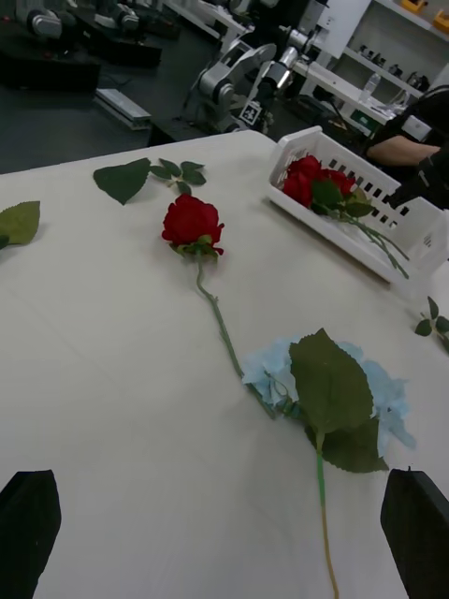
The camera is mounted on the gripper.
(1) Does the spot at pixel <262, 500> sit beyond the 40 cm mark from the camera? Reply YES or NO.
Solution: NO
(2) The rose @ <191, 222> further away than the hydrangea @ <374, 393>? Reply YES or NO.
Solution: YES
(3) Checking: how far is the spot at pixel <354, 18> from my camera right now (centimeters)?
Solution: 242.1
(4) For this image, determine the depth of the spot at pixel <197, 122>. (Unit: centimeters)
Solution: 241.0
